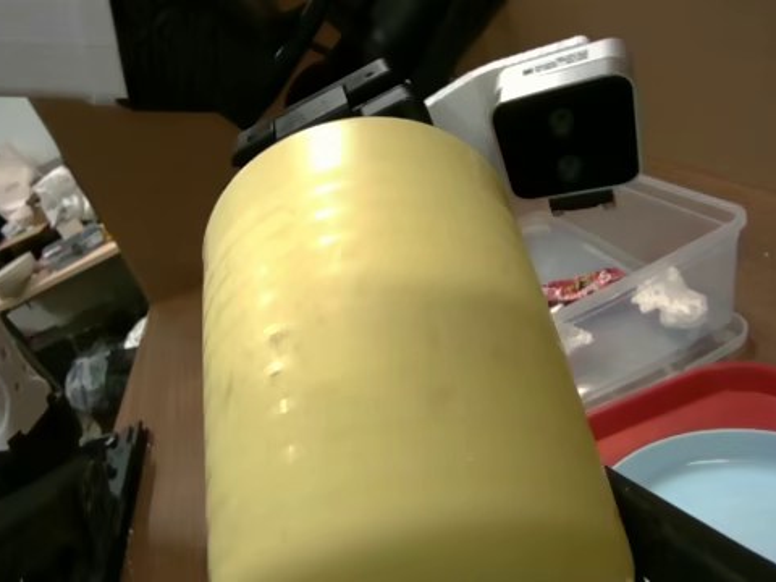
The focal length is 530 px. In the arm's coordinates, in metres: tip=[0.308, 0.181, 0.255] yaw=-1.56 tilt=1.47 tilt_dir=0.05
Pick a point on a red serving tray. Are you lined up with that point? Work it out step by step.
Red serving tray: at (734, 395)
Going straight down, the gripper lands at: (335, 481)
Error right in the picture ≈ 0.198 m
Error up in the picture ≈ 0.213 m
Picture right, in the arm's axes = (cos(yaw), sin(yaw)) = (cos(-1.56), sin(-1.56)) = (0.011, -1.000)
Picture up, in the arm's axes = (-sin(yaw), cos(yaw)) = (1.000, 0.011)
Move = error right * picture right + error up * picture up = 0.198 * (0.011, -1.000) + 0.213 * (1.000, 0.011) = (0.215, -0.196) m
New position = tip + move = (0.308, 0.181) + (0.215, -0.196) = (0.523, -0.015) m
Length of the move = sqrt(0.215^2 + (-0.196)^2) = 0.291 m
Lined up (within 0.02 m)? 0.291 >= 0.02, so no
